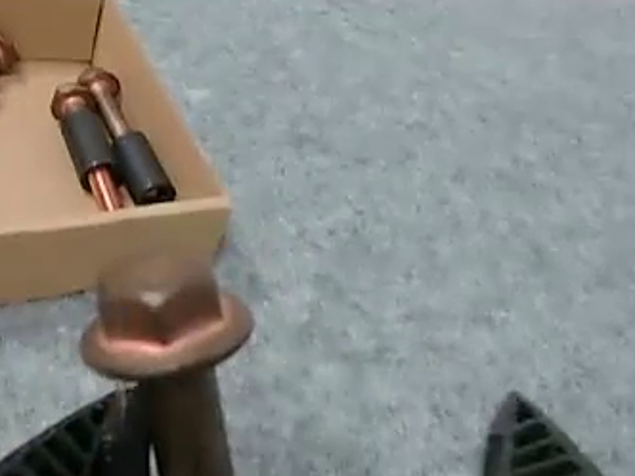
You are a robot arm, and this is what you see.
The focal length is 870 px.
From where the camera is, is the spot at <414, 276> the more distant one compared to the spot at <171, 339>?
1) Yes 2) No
1
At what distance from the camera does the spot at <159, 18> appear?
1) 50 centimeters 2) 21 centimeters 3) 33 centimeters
1
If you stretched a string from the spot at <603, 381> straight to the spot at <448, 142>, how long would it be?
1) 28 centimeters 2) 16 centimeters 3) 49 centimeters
2
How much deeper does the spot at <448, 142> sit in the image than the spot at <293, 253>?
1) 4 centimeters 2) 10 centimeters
2
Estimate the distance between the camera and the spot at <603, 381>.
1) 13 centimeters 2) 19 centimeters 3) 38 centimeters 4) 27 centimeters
3
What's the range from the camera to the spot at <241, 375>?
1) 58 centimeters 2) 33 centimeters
2
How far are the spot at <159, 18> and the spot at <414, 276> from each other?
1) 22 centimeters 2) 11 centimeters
1
